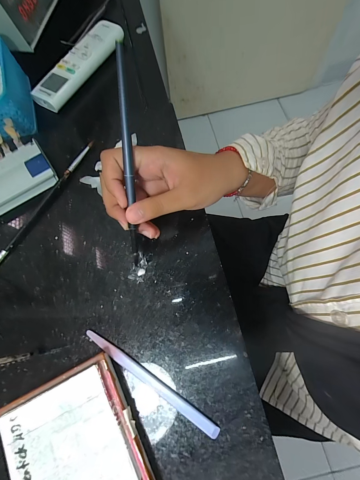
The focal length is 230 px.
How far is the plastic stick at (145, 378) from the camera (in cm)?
20.1
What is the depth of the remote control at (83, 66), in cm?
34.4
